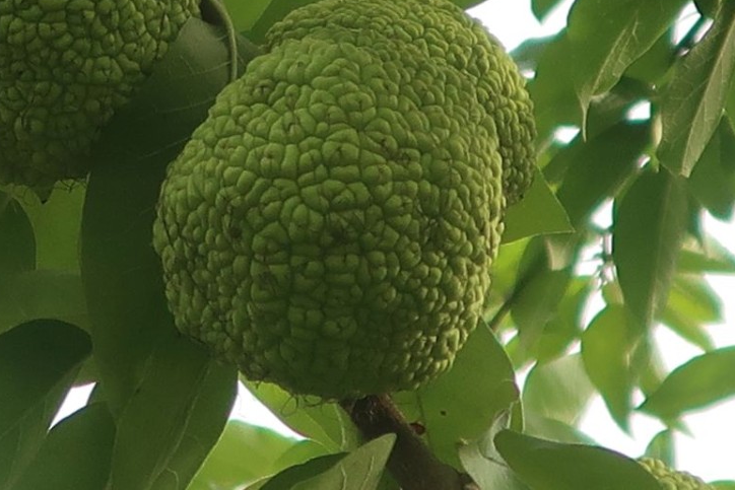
(1) For this image, determine the depth of the green leaf at (135, 205). Use inches.
Solution: 26.6 inches
(2) How long is the green leaf at (135, 205) in reality? Use inches.
Solution: 4.6 inches
